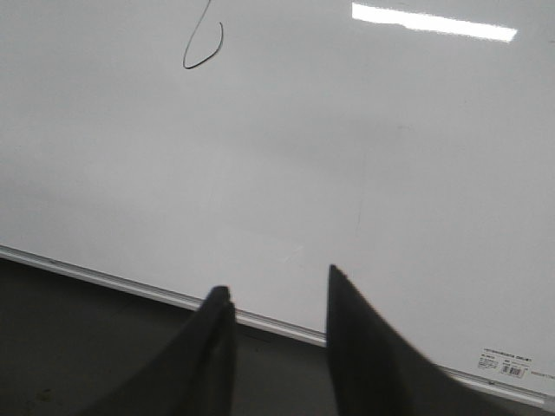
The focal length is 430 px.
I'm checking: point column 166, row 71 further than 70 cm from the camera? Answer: nope
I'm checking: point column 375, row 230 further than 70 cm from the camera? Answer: nope
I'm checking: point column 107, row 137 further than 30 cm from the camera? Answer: yep
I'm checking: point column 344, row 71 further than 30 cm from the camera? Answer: yep
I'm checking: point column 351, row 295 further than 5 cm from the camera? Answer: yep
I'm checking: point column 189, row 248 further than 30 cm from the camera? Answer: yep
